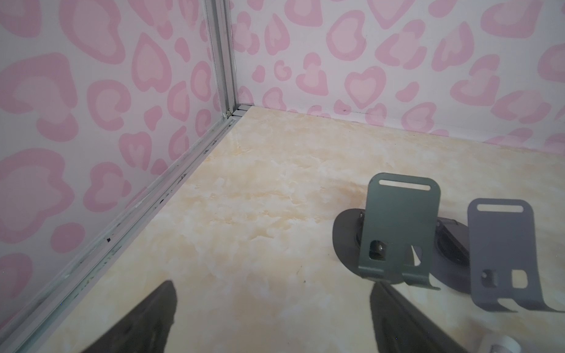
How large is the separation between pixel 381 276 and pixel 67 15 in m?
0.378

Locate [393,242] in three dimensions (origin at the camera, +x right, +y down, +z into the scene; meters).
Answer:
(0.093, 0.052, 0.178)

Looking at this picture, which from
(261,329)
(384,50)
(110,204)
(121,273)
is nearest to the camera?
(261,329)

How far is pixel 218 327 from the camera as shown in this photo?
168 millimetres

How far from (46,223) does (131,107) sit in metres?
0.162

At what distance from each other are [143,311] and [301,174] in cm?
25.1

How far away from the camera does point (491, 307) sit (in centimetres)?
17.1

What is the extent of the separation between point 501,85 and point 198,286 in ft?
1.722

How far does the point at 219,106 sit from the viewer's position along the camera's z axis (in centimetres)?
48.9

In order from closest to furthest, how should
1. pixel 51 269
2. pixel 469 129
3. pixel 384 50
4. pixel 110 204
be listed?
pixel 51 269 < pixel 110 204 < pixel 384 50 < pixel 469 129

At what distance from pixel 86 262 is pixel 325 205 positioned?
0.997ft

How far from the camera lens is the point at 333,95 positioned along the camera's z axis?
438mm

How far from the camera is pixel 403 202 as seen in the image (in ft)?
0.577

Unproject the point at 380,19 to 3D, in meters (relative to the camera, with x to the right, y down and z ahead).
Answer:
(0.161, -0.244, 0.346)

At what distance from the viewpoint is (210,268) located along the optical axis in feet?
0.661

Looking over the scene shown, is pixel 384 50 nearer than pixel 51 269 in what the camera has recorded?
No

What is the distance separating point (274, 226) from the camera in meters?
0.239

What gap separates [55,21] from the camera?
0.622 feet

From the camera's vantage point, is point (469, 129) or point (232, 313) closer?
point (232, 313)

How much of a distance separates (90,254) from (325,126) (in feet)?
1.335

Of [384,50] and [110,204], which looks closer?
[110,204]

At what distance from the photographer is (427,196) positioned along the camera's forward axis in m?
0.175

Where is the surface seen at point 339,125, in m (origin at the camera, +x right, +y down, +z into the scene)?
(0.110, -0.094, 0.409)
